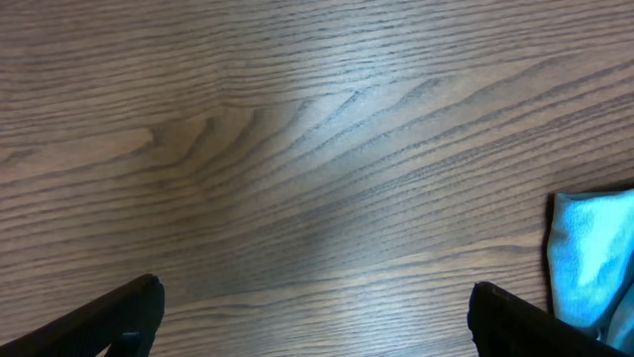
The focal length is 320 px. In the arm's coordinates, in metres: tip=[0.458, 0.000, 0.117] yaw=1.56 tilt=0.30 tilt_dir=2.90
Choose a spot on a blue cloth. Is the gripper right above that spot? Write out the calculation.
Blue cloth: at (590, 239)
Spot straight below the gripper: (303, 199)
Gap right in the image ≈ 0.196 m
Gap up in the image ≈ -0.026 m
Image right, in the arm's axes = (cos(yaw), sin(yaw)) = (cos(1.56), sin(1.56)) = (0.011, 1.000)
Image up, in the arm's axes = (-sin(yaw), cos(yaw)) = (-1.000, 0.011)
Move = gap right * image right + gap up * image up = 0.196 * (0.011, 1.000) + (-0.026) * (-1.000, 0.011) = (0.028, 0.196) m
Target = tip + move = (0.458, 0.000) + (0.028, 0.196) = (0.486, 0.196) m
Length of the move = sqrt(0.028^2 + 0.196^2) = 0.198 m
Lined up (within 0.02 m)? 0.198 >= 0.02, so no
